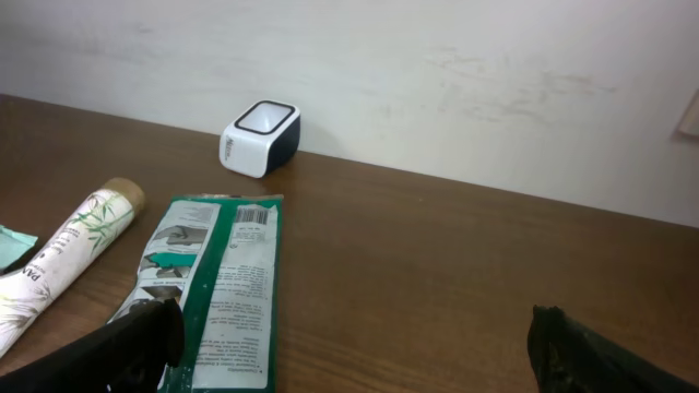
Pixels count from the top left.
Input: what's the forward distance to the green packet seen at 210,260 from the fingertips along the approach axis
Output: about 20.9 cm
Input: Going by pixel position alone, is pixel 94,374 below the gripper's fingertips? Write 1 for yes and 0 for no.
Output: 1
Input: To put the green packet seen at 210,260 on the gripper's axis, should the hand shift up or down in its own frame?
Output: down
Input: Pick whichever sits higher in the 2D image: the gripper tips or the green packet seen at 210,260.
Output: the green packet seen at 210,260
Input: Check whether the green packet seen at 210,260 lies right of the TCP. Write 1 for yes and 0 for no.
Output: 0
